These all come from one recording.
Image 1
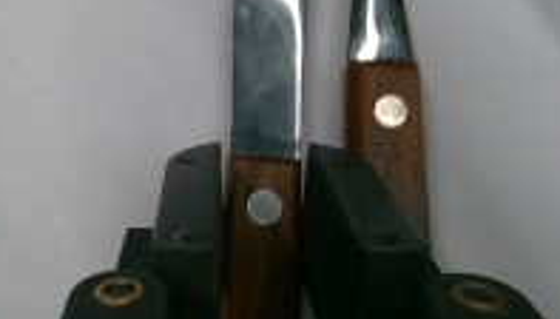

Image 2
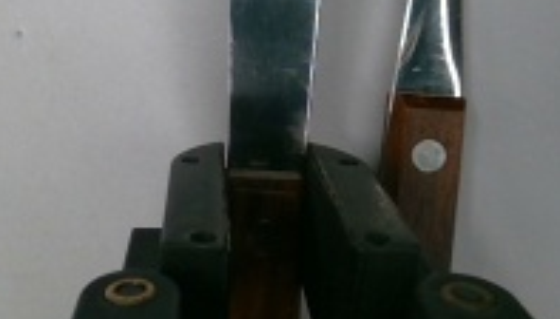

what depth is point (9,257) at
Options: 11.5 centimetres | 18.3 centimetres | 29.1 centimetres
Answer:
11.5 centimetres
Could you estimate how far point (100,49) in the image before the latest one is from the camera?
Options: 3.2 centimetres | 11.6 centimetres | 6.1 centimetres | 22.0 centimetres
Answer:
11.6 centimetres
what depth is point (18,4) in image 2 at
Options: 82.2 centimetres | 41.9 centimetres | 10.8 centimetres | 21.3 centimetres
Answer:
10.8 centimetres
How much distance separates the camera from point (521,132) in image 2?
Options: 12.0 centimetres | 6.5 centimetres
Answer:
12.0 centimetres
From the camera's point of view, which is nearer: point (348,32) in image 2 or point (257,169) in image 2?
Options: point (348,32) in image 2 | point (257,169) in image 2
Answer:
point (257,169) in image 2
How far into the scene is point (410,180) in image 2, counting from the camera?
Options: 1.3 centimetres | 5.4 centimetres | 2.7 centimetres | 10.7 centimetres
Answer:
10.7 centimetres
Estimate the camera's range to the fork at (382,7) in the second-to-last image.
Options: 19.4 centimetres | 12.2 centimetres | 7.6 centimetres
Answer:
12.2 centimetres
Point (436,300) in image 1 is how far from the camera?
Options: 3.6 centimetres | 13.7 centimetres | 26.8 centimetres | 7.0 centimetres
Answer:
7.0 centimetres
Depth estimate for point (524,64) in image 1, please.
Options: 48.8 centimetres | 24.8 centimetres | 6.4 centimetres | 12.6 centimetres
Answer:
12.6 centimetres
